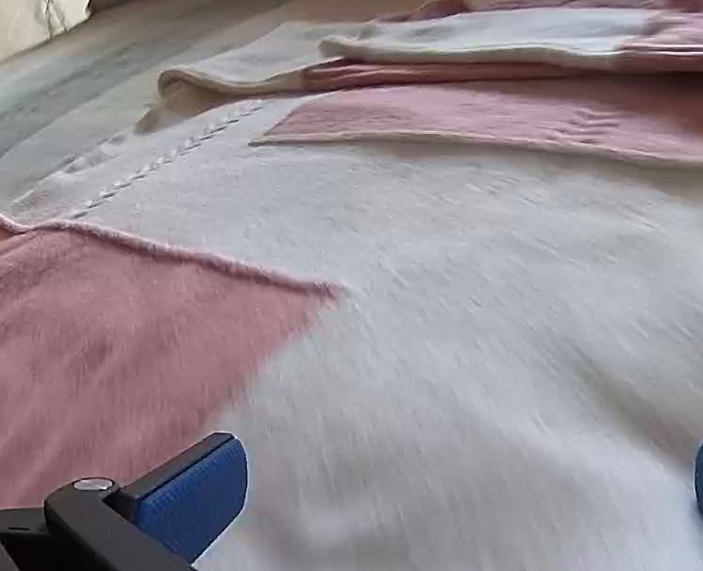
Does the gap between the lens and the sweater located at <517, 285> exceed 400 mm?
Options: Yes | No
No
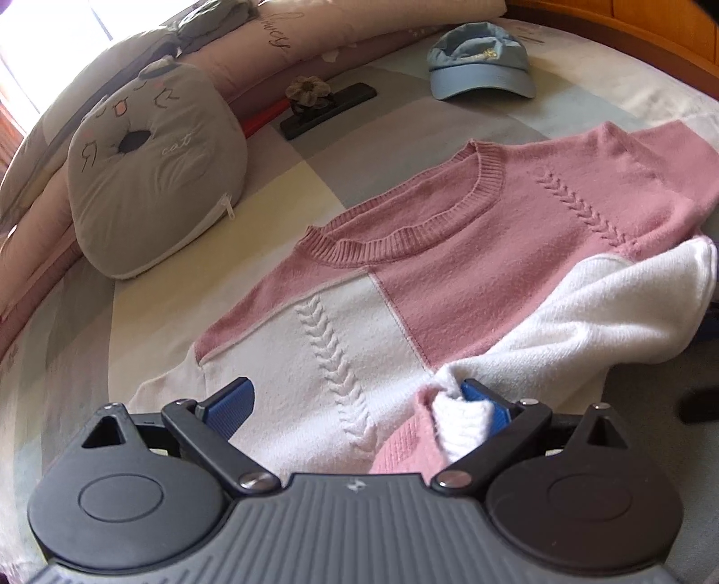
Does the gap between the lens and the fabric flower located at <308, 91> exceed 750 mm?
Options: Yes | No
No
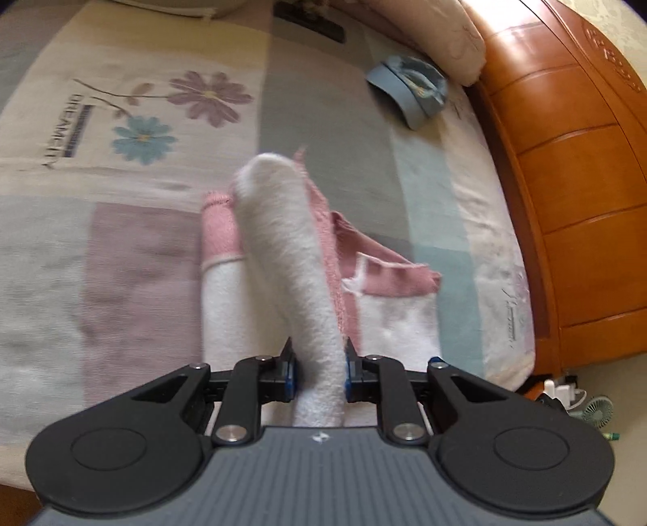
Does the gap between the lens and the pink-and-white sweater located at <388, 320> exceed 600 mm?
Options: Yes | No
No
